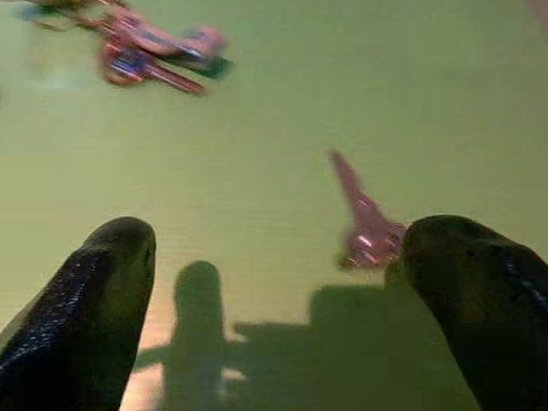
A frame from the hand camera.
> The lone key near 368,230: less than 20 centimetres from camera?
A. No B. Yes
B
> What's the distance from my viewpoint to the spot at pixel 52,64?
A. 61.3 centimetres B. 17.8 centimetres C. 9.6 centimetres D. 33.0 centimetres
B
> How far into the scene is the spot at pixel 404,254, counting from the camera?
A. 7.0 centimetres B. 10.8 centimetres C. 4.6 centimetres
B
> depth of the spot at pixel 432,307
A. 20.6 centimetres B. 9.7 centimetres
B
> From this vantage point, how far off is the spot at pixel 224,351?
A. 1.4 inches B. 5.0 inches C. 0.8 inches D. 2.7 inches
B
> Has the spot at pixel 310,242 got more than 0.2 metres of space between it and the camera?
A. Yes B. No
B
